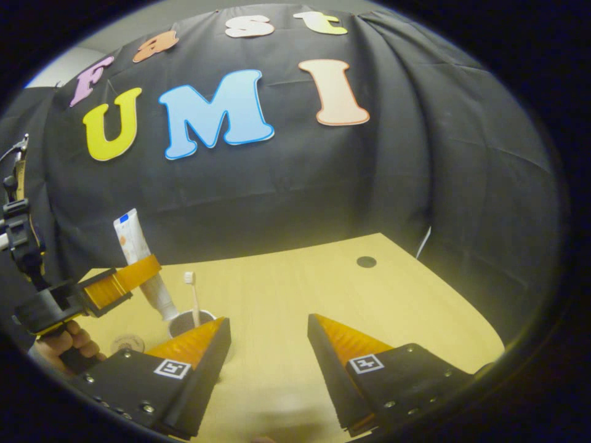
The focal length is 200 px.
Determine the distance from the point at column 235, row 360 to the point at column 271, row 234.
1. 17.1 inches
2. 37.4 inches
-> 1. 17.1 inches
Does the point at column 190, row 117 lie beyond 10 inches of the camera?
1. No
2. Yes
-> 2. Yes
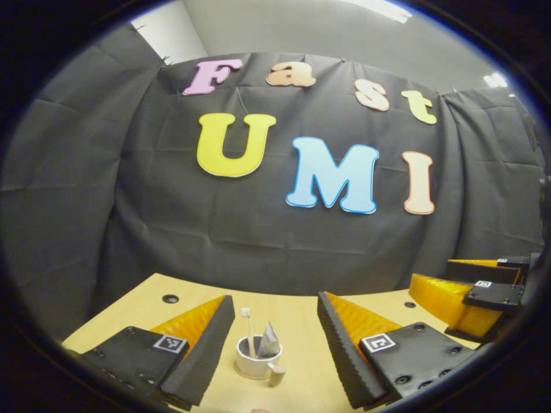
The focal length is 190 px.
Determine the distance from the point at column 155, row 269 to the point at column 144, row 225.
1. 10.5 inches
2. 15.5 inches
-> 1. 10.5 inches
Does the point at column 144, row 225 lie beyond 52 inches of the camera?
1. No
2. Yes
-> 1. No
